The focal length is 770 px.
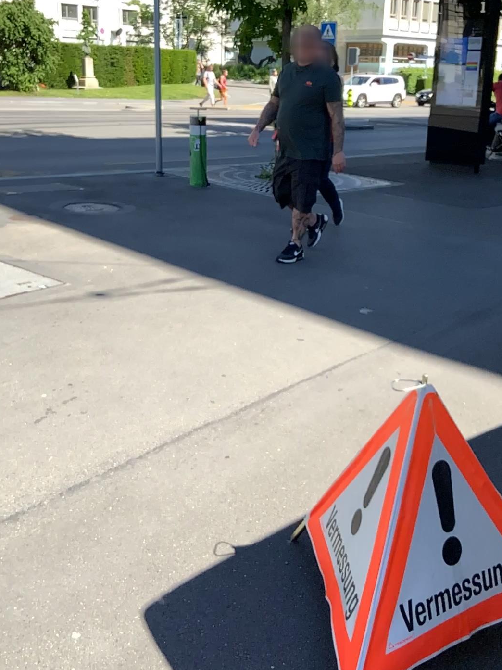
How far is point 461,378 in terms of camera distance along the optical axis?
12.0 feet

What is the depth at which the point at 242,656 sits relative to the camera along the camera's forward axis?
195 centimetres

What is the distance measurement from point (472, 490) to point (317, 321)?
2532 millimetres

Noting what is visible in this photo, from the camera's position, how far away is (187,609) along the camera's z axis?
2092 mm

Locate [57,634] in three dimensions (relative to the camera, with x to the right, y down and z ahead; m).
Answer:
(-0.48, 0.74, 1.99)

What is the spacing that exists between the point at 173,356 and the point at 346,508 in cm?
192

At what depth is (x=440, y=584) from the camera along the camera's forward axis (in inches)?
71.0

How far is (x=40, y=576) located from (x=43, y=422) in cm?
93

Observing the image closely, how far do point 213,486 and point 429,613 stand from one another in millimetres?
1017

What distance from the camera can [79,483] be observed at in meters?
2.63

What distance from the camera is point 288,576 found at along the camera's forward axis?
2210 millimetres

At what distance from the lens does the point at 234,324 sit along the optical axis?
420 centimetres

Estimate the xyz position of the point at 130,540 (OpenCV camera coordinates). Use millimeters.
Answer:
(-359, 611, 2354)

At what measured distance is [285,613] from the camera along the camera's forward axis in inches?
82.0

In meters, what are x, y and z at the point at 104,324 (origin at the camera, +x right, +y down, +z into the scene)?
(-0.77, -0.06, 4.11)

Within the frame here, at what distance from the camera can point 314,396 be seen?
3378 millimetres
